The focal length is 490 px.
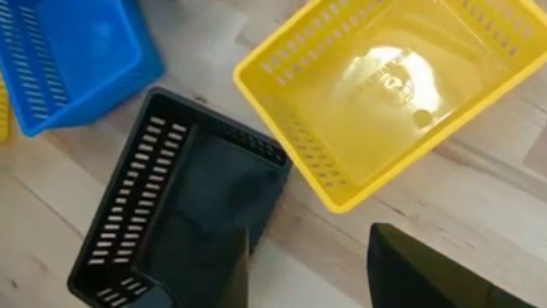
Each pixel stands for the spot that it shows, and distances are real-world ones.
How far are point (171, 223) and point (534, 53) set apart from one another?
0.27m

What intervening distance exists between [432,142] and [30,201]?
0.34 metres

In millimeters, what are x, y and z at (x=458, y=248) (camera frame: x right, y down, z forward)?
(117, 60, 308)

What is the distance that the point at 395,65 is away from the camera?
1.090 feet

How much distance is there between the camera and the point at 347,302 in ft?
1.07

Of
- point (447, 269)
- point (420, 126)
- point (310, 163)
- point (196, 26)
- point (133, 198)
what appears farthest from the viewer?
point (196, 26)

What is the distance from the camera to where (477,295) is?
0.07 meters

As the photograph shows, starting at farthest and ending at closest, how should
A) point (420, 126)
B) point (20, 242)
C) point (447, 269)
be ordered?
point (20, 242) > point (420, 126) > point (447, 269)

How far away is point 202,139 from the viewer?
1.216ft

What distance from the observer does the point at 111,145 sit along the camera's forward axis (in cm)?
39.8

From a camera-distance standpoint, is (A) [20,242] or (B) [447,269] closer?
(B) [447,269]

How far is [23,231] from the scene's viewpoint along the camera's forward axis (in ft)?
1.37

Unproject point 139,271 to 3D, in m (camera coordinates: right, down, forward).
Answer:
(-0.105, 0.092, 0.375)

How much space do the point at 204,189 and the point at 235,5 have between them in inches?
5.63

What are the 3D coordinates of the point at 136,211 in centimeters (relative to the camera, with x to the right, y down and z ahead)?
(-10.2, 4.3, 35.9)

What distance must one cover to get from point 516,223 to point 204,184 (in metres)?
0.21

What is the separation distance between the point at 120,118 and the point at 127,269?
4.80 inches

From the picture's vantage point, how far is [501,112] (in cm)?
30.9

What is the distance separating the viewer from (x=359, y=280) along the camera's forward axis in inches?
12.79

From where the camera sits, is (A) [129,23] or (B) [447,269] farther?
(A) [129,23]

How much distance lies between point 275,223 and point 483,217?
137 mm

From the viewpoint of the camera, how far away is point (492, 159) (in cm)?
30.8

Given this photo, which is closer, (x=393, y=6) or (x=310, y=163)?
(x=310, y=163)
